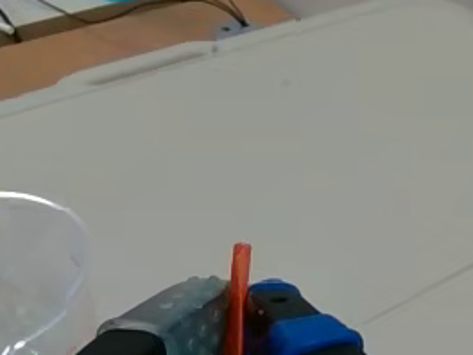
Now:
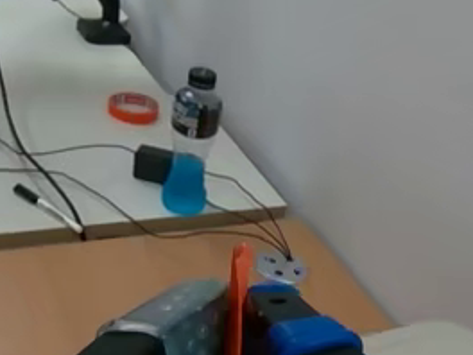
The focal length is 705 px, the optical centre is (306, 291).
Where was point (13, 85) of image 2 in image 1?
out of view
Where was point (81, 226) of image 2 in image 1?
[12, 27]
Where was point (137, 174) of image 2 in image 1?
out of view
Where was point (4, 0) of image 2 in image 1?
out of view
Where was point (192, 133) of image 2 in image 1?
out of view
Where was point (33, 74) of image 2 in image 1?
out of view
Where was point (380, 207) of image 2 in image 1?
out of view
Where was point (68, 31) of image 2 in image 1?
out of view
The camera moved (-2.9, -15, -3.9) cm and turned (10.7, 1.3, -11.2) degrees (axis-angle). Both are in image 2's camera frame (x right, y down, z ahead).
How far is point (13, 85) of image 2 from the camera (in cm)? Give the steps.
Match in image 1: out of view, so can't triangulate
Depth by eye ≈ 125.2 cm
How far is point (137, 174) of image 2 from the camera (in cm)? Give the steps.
Match in image 1: out of view, so can't triangulate
Depth by eye ≈ 111.3 cm
